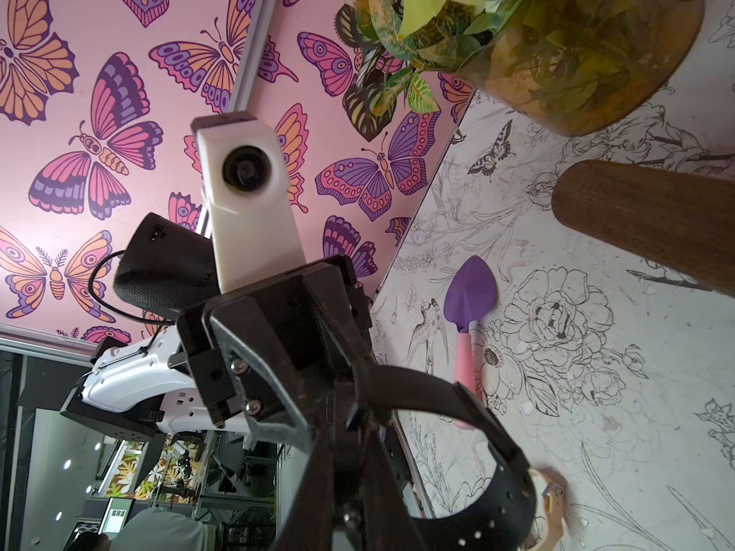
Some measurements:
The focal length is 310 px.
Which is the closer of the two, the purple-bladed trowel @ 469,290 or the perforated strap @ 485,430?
The perforated strap.

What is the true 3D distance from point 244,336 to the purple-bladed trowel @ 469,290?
34.3cm.

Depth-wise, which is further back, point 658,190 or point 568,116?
Point 568,116.

